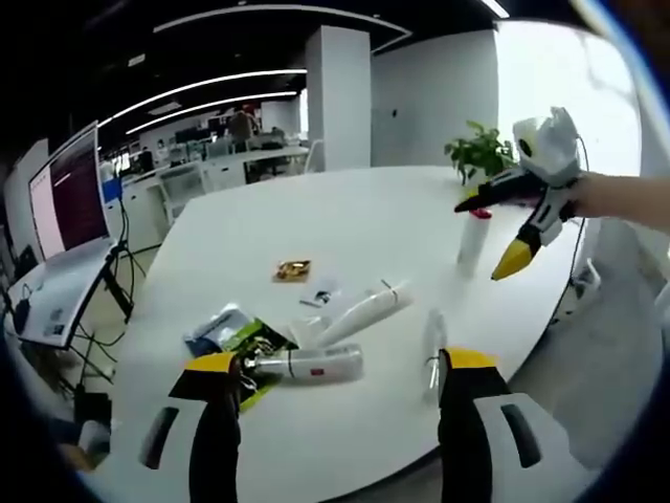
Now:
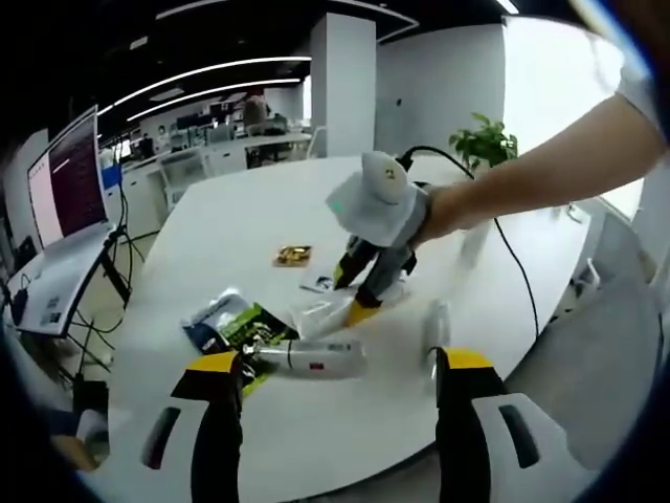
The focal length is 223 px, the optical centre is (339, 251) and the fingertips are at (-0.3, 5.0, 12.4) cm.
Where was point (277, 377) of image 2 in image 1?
[279, 388]
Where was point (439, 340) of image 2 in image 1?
[436, 349]
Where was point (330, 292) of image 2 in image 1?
[329, 306]
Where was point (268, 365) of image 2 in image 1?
[269, 377]
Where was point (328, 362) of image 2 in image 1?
[328, 367]
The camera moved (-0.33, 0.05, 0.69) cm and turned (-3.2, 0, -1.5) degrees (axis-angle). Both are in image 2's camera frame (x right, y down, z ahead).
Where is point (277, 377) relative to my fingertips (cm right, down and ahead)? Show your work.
Match in image 1: (279, 388)
Lens distortion: too large to triangulate
Depth ≈ 21.9 cm
Right of the camera ≈ -7.1 cm
Down from the camera ≈ 14.5 cm
Offset = (right, down, depth) − fingertips = (-7.1, 14.5, 21.9) − (-0.3, 5.0, 12.4) = (-6.8, 9.5, 9.5) cm
If I closed now, would that point be between the fingertips? no
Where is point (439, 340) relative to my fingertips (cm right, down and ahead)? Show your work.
Match in image 1: (436, 349)
Lens distortion: too large to triangulate
Depth ≈ 23.6 cm
Right of the camera ≈ 12.1 cm
Down from the camera ≈ 10.7 cm
Offset = (right, down, depth) − fingertips = (12.1, 10.7, 23.6) − (-0.3, 5.0, 12.4) = (12.4, 5.7, 11.2) cm
If I closed now, would that point be between the fingertips? no
